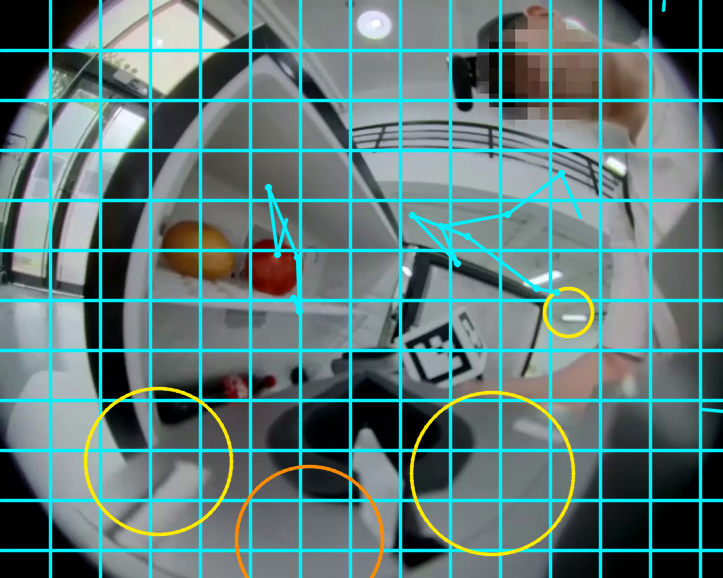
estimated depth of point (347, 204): 22.1 centimetres
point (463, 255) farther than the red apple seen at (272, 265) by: 322.2 centimetres
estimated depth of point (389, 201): 215.1 centimetres
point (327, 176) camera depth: 16.7 centimetres
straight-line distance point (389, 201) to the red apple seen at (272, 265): 232.6 centimetres
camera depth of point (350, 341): 39.0 centimetres
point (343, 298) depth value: 41.2 centimetres
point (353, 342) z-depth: 38.7 centimetres
